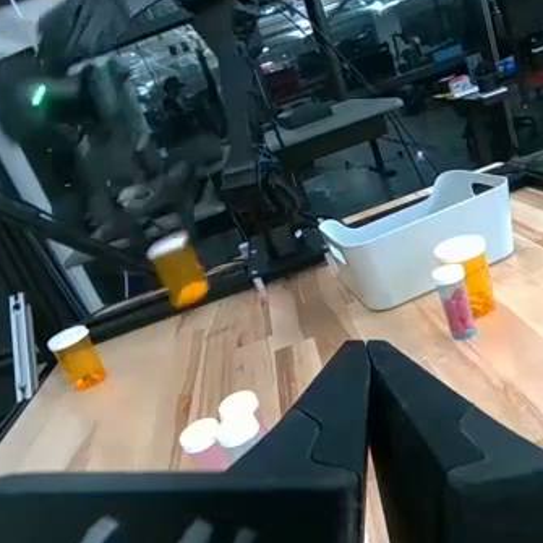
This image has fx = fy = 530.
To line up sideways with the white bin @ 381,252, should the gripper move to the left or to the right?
right
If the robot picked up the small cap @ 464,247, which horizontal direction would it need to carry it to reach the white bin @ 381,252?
left
